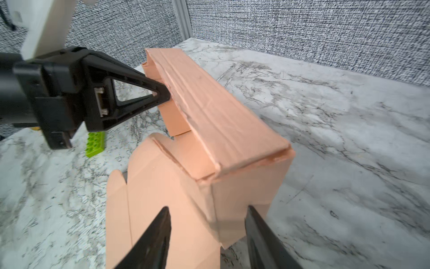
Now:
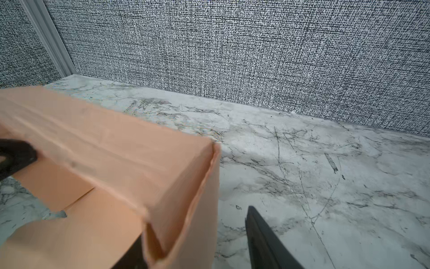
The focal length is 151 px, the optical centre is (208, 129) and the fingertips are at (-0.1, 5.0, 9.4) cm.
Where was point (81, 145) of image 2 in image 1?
[193, 105]
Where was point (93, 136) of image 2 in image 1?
[201, 101]
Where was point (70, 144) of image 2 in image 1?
[188, 101]
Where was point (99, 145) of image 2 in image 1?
[203, 110]
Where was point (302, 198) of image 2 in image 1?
out of view
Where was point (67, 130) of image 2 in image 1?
[188, 90]
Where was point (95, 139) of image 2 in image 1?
[201, 103]
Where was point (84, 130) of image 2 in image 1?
[197, 93]
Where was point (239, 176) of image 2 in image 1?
[346, 180]
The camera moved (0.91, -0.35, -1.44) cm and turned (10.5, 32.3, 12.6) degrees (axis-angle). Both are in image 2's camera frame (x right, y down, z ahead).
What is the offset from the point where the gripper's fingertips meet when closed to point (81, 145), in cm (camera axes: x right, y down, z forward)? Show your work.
Match in image 1: (193, 105)
Lens distortion: small
Corrected for the turn = (193, 105) rotated by (-10.5, -32.3, -12.6) degrees = (88, 147)
Parallax in x = 88 − 81 = 7 px, too small to triangulate
Estimated depth ≈ 7.8 cm
Right of the camera = (x − centre x) × depth ÷ focal length = (81 − 208) × 7.8 ÷ 151 = -6.6 cm
Down from the camera = (y − centre y) × depth ÷ focal length = (145 − 129) × 7.8 ÷ 151 = 0.8 cm
From the fingertips = (right, down, depth) − fingertips = (-6.6, 0.8, 7.8) − (-0.1, 5.0, 9.4) = (-6.5, -4.2, -1.6) cm
Between the fingers? no
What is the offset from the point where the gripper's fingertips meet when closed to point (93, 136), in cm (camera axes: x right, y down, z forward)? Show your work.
Match in image 1: (201, 101)
Lens distortion: small, but non-square pixels can throw off triangulation
Estimated depth ≈ 8.2 cm
Right of the camera = (x − centre x) × depth ÷ focal length = (93 − 208) × 8.2 ÷ 151 = -6.2 cm
Down from the camera = (y − centre y) × depth ÷ focal length = (136 − 129) × 8.2 ÷ 151 = 0.4 cm
From the fingertips = (right, down, depth) − fingertips = (-6.2, 0.4, 8.2) − (-0.1, 5.0, 9.4) = (-6.1, -4.6, -1.2) cm
Between the fingers? no
